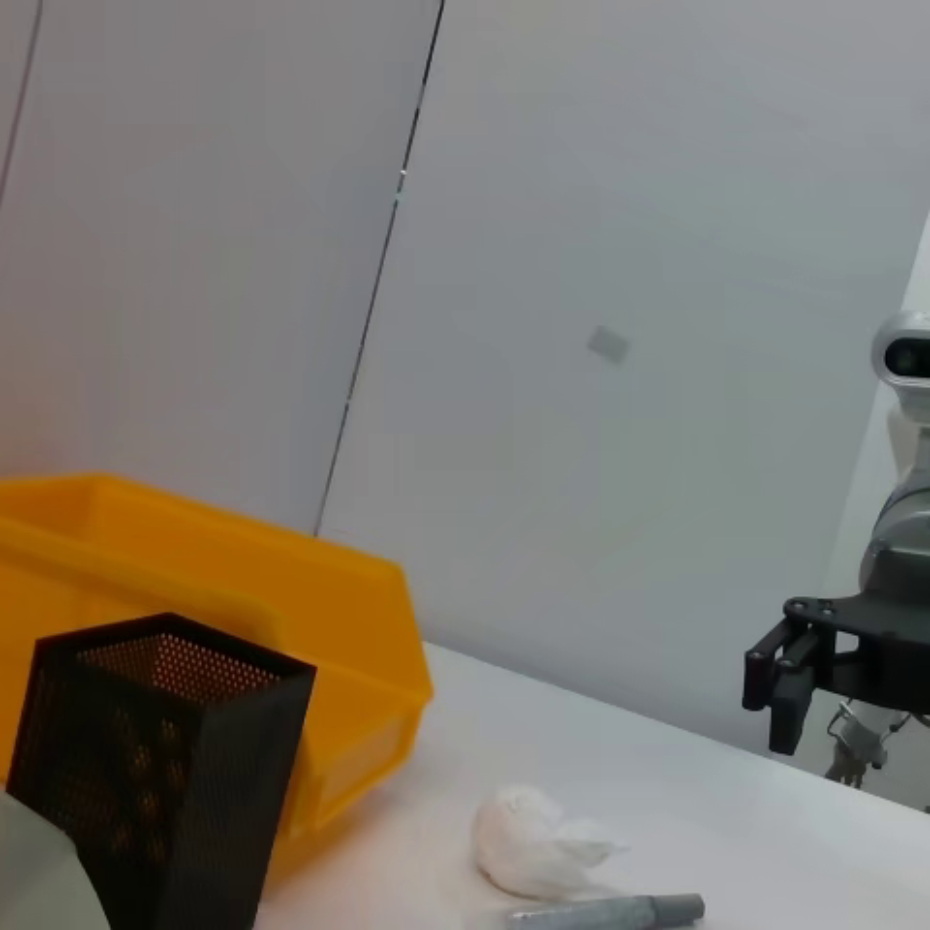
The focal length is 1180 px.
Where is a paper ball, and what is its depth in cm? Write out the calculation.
Location: (533, 843)
Edges: (476, 812), (589, 880)
Apparent span = sqrt((589 - 476)^2 + (880 - 812)^2) = 132 px
Real span: about 6.6 cm
Distance = focal length * real span / apparent span = 1180 * 6.6 / 132 = 59.0 cm
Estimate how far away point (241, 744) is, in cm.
42.0
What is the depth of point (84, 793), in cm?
40.7
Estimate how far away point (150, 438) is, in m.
0.732
